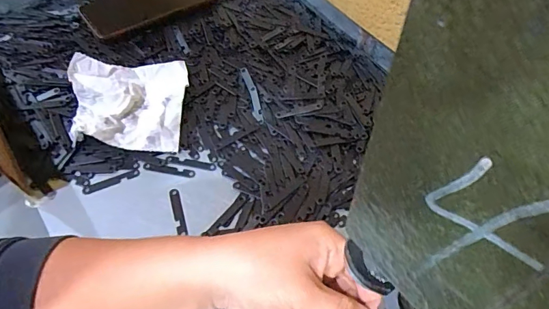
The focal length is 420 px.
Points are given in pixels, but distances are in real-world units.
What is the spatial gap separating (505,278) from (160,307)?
0.25 m

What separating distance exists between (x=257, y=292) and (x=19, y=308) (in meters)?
0.15

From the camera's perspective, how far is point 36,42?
51.9 centimetres

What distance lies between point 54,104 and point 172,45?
5.86 inches

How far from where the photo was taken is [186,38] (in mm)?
541

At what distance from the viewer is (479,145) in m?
0.08

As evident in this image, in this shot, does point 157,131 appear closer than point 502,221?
No

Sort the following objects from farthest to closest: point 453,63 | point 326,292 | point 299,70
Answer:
point 299,70 > point 326,292 > point 453,63

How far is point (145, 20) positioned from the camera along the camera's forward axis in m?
0.53

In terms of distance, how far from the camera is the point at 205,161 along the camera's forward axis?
44.1 cm

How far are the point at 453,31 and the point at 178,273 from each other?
25.5 centimetres

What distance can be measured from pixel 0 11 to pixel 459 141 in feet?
2.08

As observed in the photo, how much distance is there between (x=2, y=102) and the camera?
1.552 ft

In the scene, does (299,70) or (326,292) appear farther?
(299,70)

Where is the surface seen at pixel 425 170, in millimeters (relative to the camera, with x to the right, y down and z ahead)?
(34, 3, 94)

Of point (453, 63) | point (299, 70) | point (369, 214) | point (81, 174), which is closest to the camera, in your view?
point (453, 63)

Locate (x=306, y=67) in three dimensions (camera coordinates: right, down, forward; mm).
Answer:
(40, -107, 506)

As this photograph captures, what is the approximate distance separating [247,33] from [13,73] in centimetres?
26.9

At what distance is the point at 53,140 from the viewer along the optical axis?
0.45 m

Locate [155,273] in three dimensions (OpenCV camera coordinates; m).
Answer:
(-0.076, 0.075, 0.288)

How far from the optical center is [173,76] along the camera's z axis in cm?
48.8

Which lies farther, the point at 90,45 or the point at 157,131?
the point at 90,45

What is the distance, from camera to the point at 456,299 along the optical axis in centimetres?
11.0
